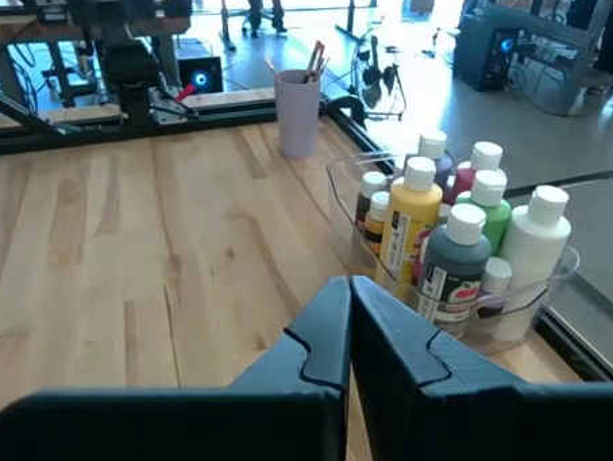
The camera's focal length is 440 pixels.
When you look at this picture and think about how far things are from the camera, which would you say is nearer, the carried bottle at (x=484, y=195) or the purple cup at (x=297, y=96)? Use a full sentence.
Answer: Between the carried bottle at (x=484, y=195) and the purple cup at (x=297, y=96), the one more in the foreground is the carried bottle.
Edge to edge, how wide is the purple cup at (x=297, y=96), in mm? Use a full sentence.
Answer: A grasp on the purple cup at (x=297, y=96) requires a jaw opening of about 66 mm.
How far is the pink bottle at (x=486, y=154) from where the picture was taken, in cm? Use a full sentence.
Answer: The distance between the lens and the pink bottle at (x=486, y=154) is 42 cm.
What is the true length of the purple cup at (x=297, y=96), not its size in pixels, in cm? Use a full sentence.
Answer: From one end to the other, the purple cup at (x=297, y=96) is roughly 14 cm.
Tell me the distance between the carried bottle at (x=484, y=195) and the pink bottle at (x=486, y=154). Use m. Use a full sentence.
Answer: As the crow flies, the carried bottle at (x=484, y=195) to the pink bottle at (x=486, y=154) is 0.06 m.
